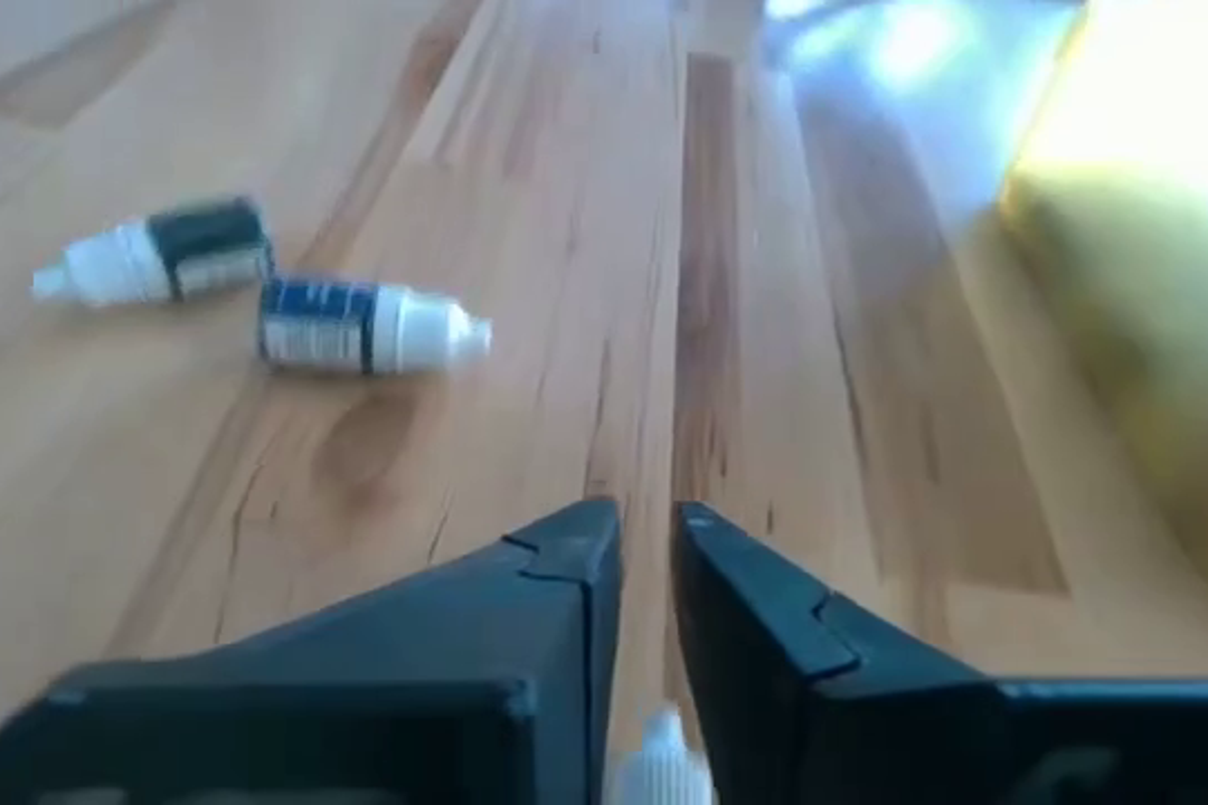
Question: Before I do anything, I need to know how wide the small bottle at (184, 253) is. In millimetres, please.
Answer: About 18 mm

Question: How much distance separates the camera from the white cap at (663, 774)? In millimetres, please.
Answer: About 120 mm

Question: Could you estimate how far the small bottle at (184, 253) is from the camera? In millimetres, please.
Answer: About 163 mm

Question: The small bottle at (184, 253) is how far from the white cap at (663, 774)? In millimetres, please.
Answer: About 148 mm

